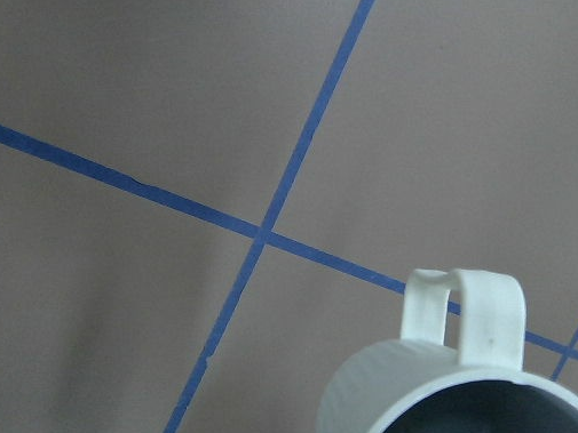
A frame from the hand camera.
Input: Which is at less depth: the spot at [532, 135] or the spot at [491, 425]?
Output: spot at [491, 425]
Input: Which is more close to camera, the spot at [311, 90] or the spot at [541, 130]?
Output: spot at [311, 90]
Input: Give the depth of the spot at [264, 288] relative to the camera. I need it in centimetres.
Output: 40.3
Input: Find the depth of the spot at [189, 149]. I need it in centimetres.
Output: 35.4
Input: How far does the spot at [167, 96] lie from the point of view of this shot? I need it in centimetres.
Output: 33.9
